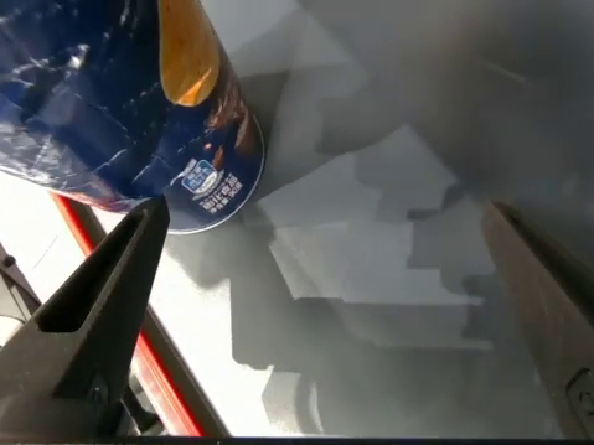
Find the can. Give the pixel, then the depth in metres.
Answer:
[52,112], 0.076 metres

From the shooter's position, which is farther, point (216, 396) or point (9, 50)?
point (216, 396)

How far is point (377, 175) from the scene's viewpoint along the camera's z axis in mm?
180

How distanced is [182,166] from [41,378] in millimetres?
74

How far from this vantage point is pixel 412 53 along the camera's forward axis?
0.19 m

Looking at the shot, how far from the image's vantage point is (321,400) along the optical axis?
0.16 meters

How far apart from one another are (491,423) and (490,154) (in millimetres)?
108

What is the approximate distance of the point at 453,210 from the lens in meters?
0.17

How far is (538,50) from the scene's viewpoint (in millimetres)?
179

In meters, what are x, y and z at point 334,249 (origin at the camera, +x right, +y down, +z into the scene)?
(0.016, 0.012, 0.175)

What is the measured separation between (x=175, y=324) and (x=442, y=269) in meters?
0.12

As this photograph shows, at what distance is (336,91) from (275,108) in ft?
0.10

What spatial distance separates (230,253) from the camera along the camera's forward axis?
0.593 feet

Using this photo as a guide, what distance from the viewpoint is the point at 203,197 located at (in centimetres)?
14.7

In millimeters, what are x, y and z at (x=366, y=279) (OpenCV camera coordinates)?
(29, 24, 172)

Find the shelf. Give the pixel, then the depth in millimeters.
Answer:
[399,149], 181 millimeters

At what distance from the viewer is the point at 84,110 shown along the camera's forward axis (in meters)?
0.08

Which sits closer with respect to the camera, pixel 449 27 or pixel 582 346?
pixel 582 346
